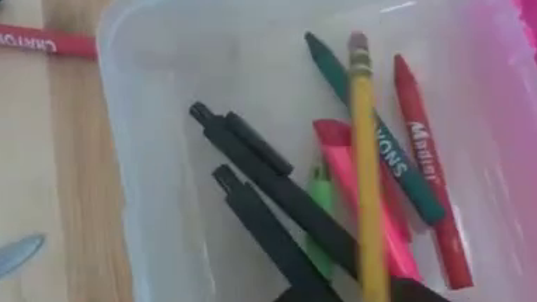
To set a sponge in the opposite half of the image from the red crayon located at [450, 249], should the robot put it in the right or left half? Left
Which side should I shove the red crayon from, right or left, so it slides out of the frame across the more distant side edge? Right
